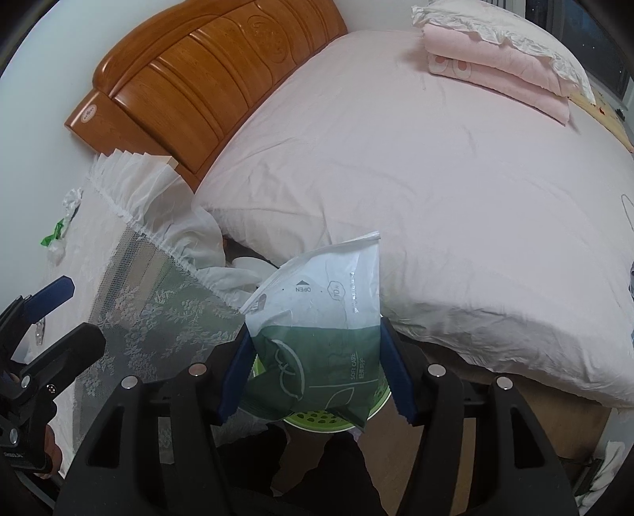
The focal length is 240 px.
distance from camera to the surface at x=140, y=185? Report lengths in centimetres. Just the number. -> 25.6
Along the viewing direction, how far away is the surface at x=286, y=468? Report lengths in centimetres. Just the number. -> 77.6
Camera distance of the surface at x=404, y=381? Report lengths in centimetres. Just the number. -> 7.4
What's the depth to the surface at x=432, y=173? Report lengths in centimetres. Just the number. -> 51.3
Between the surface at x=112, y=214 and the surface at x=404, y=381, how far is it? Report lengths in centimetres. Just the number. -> 41.1
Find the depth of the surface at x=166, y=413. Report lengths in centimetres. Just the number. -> 6.0
